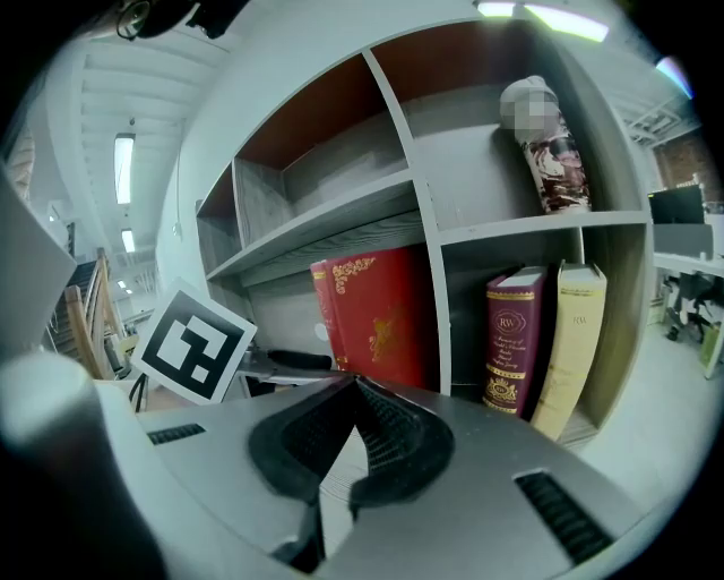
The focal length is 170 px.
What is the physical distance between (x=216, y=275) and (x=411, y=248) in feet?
1.696

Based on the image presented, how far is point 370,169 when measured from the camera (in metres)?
0.271

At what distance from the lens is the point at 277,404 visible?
0.209 feet

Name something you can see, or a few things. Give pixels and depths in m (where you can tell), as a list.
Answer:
- maroon book [515, 341]: 0.116 m
- cream book [571, 341]

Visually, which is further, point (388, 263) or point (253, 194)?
point (253, 194)

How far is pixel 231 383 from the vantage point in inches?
3.47

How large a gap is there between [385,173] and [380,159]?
1.21 inches

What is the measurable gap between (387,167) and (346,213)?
145 mm

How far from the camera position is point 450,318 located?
10.74 inches

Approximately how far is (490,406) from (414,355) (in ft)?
0.387

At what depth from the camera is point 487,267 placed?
0.229 m

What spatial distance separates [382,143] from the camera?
248 millimetres

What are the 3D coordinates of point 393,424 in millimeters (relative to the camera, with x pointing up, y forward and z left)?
(-65, 71, -16)

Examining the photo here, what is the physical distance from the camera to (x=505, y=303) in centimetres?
12.0

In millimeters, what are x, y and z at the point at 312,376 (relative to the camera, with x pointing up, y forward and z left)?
(-73, 133, 41)

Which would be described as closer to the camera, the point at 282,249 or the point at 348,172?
the point at 348,172

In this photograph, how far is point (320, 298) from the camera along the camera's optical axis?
0.177 meters

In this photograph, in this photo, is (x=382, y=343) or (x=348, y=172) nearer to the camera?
(x=382, y=343)
